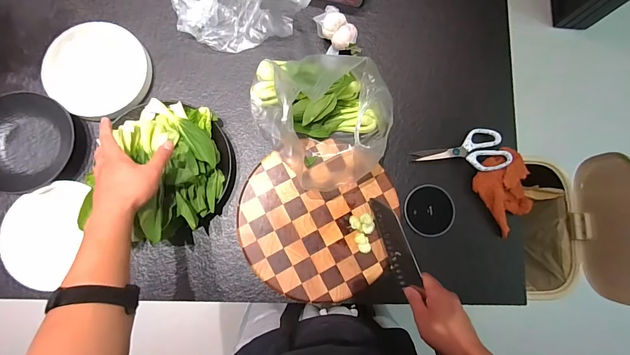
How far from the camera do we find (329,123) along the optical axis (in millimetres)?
680

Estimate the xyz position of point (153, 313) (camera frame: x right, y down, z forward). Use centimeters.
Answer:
(-64.0, 53.7, 131.4)

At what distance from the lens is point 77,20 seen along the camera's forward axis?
699 millimetres

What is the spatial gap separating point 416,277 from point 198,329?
114.1 cm

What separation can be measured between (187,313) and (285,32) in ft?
3.886

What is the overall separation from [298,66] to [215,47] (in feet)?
0.635

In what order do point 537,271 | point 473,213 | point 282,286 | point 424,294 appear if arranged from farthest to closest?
point 537,271
point 473,213
point 282,286
point 424,294

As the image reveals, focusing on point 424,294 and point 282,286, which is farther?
point 282,286

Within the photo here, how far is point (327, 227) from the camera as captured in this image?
2.156ft

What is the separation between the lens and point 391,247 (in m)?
0.569

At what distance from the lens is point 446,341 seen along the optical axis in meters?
0.459

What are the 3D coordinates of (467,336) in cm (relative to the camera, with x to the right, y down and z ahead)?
(20.9, 21.7, 45.5)

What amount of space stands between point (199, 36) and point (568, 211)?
99.4 centimetres

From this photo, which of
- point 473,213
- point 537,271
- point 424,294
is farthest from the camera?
point 537,271

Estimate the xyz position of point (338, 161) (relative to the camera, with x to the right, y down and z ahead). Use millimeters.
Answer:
(48, -34, 677)

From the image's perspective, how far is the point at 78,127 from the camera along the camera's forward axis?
2.163 ft

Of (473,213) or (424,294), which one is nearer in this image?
(424,294)

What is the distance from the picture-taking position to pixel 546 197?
888mm

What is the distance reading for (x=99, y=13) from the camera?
27.89 inches

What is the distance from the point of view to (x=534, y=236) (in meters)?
0.952

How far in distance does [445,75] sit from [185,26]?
22.43 inches

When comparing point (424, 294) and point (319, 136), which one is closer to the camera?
point (424, 294)

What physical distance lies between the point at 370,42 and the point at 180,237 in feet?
1.913
